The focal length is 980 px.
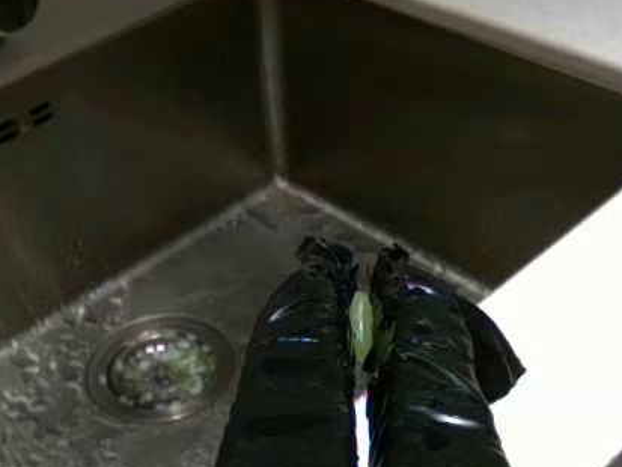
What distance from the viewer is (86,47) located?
723 millimetres

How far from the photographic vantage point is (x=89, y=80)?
2.412ft

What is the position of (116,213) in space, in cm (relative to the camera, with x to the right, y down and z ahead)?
(-15.8, -1.5, 79.7)

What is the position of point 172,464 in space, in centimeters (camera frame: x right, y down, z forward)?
(-9.7, 16.1, 66.8)

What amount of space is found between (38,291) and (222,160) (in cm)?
19.9

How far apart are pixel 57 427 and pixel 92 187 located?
7.56 inches

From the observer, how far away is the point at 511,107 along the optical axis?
0.710 m

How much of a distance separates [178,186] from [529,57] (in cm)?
30.9

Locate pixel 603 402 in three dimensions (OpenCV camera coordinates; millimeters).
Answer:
(122, 71, 413)

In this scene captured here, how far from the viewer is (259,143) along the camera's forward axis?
0.886 m

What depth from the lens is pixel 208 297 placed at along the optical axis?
80.1 cm

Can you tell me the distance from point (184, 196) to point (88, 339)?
15.5 centimetres

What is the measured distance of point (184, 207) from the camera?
2.795 feet

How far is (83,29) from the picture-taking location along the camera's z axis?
28.84 inches

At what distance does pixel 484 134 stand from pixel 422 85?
62 mm

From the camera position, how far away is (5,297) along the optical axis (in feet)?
2.459

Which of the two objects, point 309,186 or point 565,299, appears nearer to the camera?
point 565,299

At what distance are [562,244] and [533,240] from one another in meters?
0.246

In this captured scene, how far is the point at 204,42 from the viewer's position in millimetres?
801
